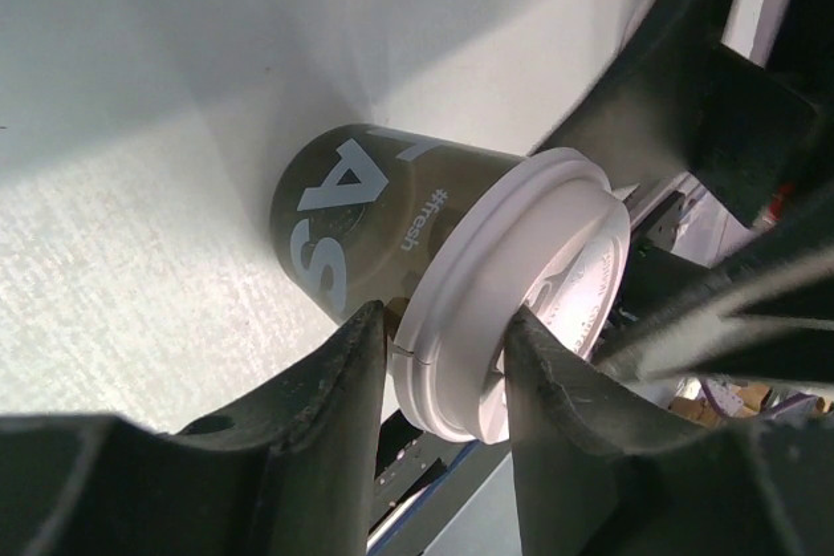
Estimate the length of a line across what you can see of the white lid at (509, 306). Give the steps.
True span ~ 8.1 cm
Endpoints: (427, 429), (600, 171)
Span in the image = sqrt((600 - 427)**2 + (429 - 171)**2) = 311 px
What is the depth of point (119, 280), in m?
0.169
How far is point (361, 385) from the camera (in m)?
0.103
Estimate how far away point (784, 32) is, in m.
0.182
